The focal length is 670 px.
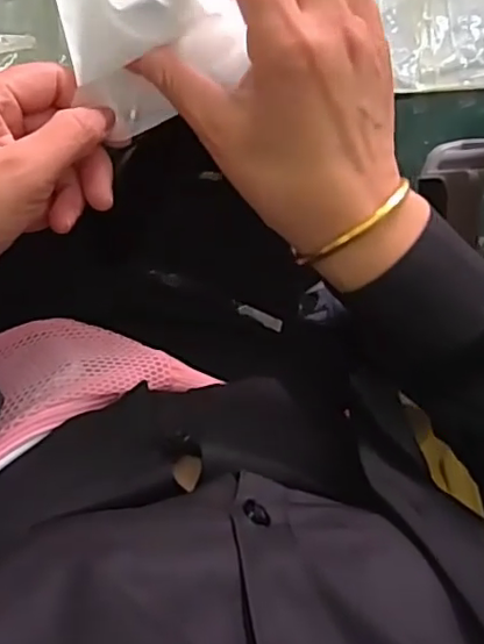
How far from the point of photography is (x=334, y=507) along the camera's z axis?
0.913ft

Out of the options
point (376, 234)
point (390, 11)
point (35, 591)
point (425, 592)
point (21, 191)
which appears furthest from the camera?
point (390, 11)

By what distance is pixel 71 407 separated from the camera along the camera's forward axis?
0.359 meters

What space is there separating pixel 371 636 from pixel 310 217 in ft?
0.498

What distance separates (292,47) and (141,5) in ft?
0.281

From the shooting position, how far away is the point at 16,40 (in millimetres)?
321

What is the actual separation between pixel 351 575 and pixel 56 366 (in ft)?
0.661

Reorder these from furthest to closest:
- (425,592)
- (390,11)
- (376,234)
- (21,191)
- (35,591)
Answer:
1. (390,11)
2. (376,234)
3. (21,191)
4. (425,592)
5. (35,591)

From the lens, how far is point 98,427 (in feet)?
1.125

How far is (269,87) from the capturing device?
0.266 metres

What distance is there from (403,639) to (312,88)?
187 millimetres

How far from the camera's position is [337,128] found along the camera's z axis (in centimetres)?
27.4

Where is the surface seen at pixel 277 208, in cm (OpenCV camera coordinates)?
(1.5, -5.1, 29.7)

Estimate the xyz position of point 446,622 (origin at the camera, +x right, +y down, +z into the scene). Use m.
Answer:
(0.060, 0.088, 0.236)

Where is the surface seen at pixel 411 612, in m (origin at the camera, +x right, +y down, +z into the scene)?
(0.050, 0.085, 0.234)

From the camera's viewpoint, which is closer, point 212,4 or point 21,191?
point 21,191

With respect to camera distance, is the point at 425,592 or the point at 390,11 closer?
the point at 425,592

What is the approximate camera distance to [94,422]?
1.134 ft

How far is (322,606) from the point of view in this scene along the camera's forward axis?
9.08 inches

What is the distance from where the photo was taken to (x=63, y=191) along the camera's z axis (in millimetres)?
320

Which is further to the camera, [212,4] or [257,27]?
[212,4]

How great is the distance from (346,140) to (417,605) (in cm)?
16.7

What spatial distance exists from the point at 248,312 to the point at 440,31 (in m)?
0.228
